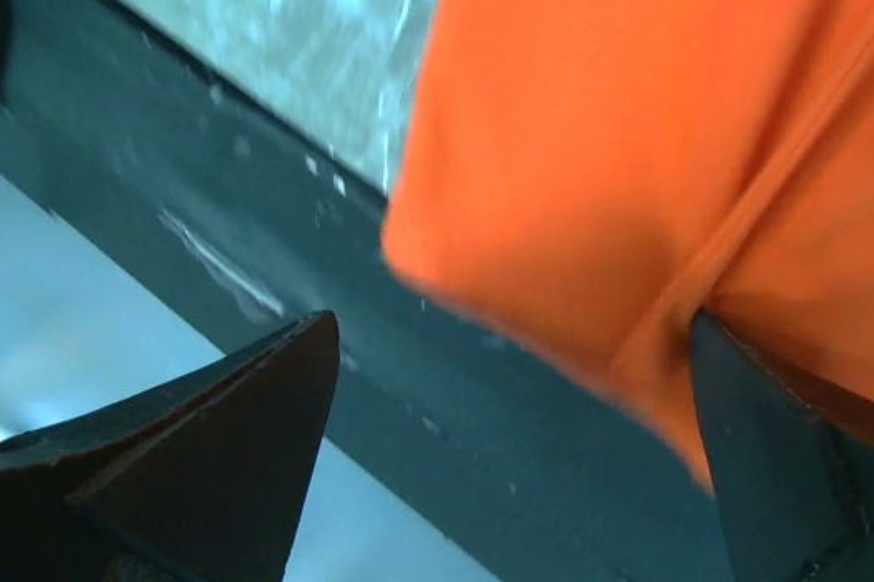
Must the end effector translate rightward to align with the orange t-shirt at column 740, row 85?
Yes.
Forward gap along the gripper's axis between gripper tips and the orange t-shirt? A rough figure will do.
2cm.
